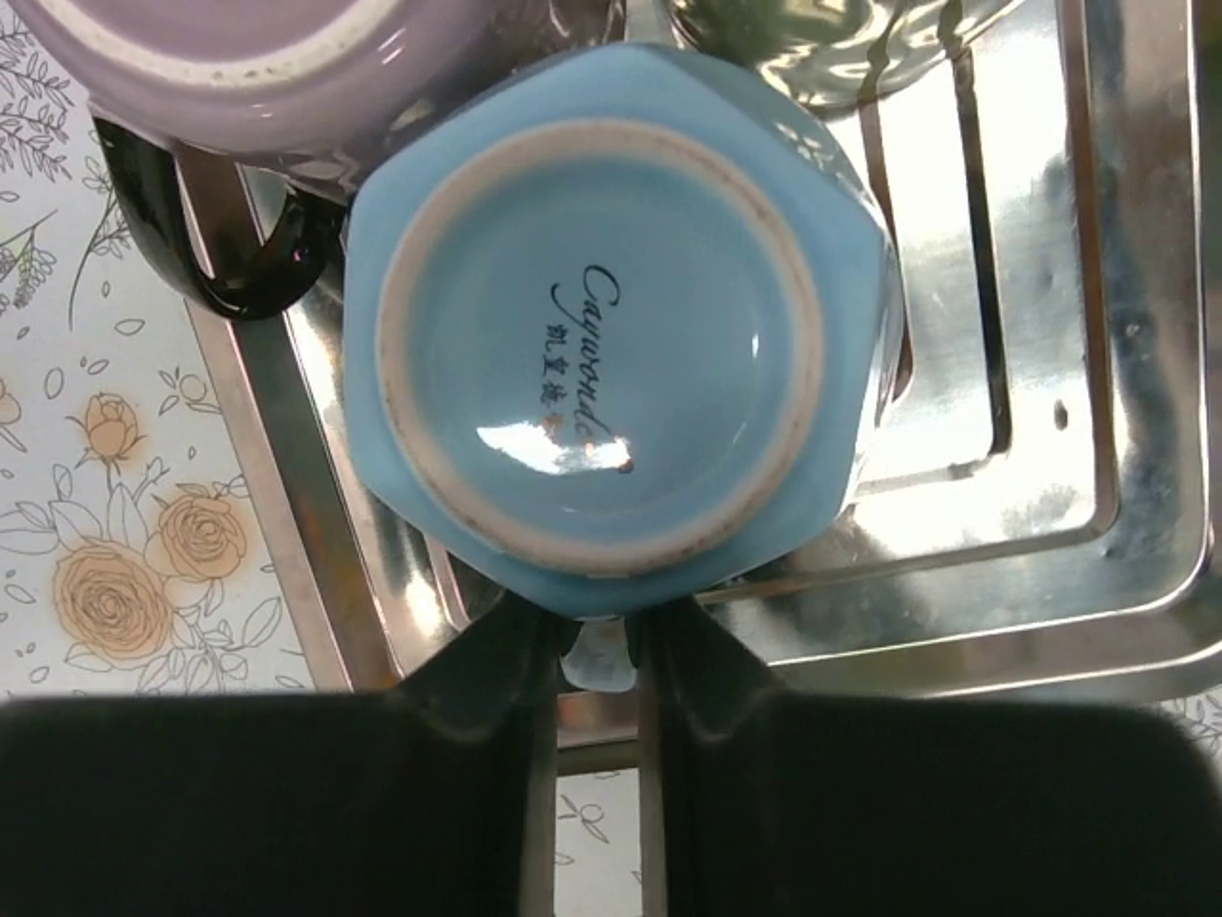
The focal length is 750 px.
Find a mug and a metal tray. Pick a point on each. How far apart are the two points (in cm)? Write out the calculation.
Mug: pixel (625, 295), depth: about 8.4 cm
Metal tray: pixel (1020, 545), depth: about 19.0 cm
Gap in the image plane: about 11.0 cm
Depth gap = 19.0 - 8.4 = 10.6 cm
Total distance = sqrt(gap in the image plane^2 + depth gap^2) = sqrt(11.0^2 + 10.6^2) = 15.3 cm
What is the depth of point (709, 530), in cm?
8.6
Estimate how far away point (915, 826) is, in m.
0.030
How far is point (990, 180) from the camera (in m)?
0.170
